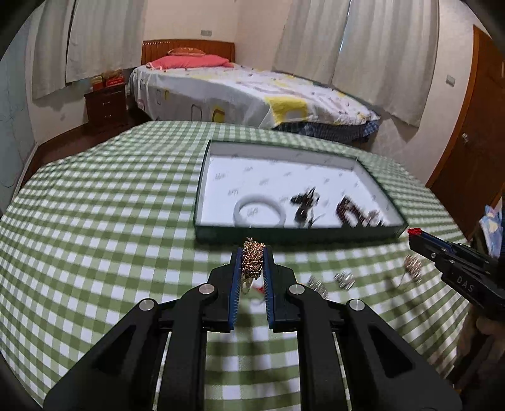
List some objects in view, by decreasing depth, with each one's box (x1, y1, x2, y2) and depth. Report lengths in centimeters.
red pillow: [146, 55, 234, 70]; 146.5 cm
brown wooden nightstand: [85, 84, 128, 132]; 136.4 cm
bed: [129, 40, 380, 143]; 61.4 cm
black hair clip: [291, 187, 319, 228]; 29.2 cm
white bracelet: [233, 194, 286, 227]; 24.6 cm
silver hair tie: [334, 271, 355, 290]; 19.9 cm
silver hair tie: [307, 276, 328, 299]; 19.4 cm

